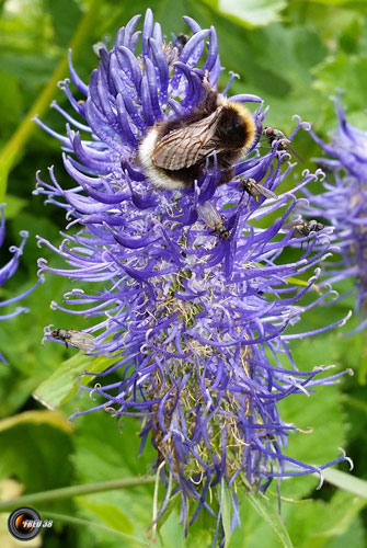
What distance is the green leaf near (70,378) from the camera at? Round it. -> roughly 0.15 m
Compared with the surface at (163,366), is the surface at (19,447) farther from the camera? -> yes
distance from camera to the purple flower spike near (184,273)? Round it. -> roughly 0.14 m
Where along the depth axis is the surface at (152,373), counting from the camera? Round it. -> roughly 0.14 m
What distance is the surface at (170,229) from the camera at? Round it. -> roughly 0.14 m
